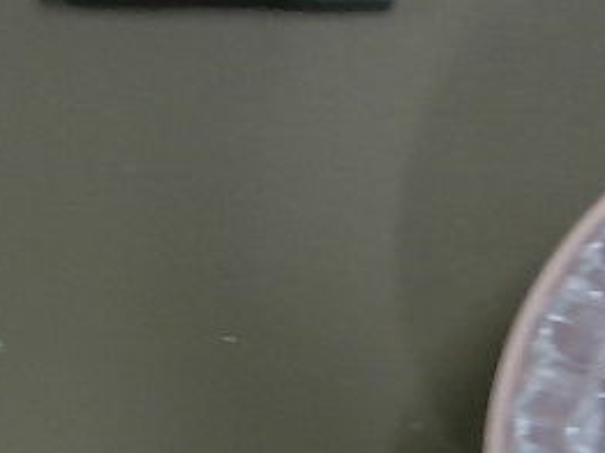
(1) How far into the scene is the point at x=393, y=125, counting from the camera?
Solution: 14.3 inches
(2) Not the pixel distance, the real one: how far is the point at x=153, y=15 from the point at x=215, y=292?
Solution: 3.9 inches
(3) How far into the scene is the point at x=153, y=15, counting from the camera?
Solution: 14.4 inches
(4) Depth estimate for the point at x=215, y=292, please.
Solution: 14.5 inches
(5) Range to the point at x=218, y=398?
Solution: 14.6 inches
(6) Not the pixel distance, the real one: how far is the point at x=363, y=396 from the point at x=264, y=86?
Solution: 4.4 inches
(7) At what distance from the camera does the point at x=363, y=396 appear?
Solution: 14.5 inches
